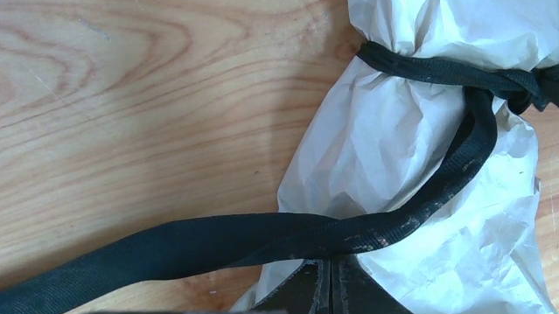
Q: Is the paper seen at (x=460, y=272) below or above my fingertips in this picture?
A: Below.
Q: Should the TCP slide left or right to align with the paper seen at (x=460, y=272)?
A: Right.
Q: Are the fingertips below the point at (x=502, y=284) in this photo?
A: No.
